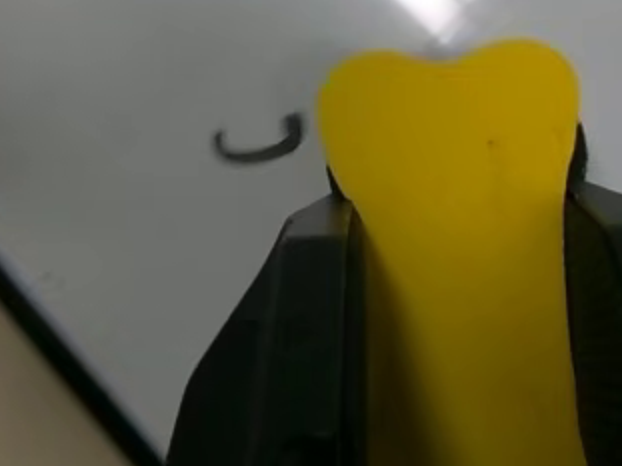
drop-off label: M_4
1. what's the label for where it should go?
M_4
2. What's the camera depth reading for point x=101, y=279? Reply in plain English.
It's roughly 4.7 in from the lens.
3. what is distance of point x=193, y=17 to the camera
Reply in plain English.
I'd say 4.6 in.
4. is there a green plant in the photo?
no, there isn't
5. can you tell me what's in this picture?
a big yellow piece with a two-lobed rounded end sits between dark gripper-like parts, over a pale grey surface with a small curved black mark or object on it.
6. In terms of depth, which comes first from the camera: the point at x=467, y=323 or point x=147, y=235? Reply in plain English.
That's the point at x=467, y=323.
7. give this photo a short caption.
yellow rounded piece over a pale surface
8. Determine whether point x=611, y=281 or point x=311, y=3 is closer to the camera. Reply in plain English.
Point x=611, y=281, I think.
